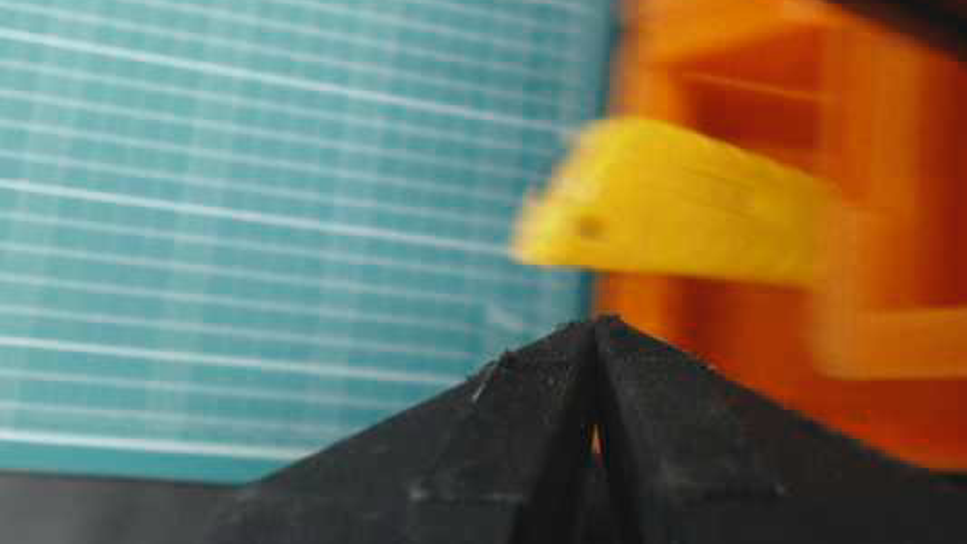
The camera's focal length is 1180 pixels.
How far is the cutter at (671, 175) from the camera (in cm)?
26.0
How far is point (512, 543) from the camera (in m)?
0.09
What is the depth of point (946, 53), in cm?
18.5
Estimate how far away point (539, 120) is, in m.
0.43
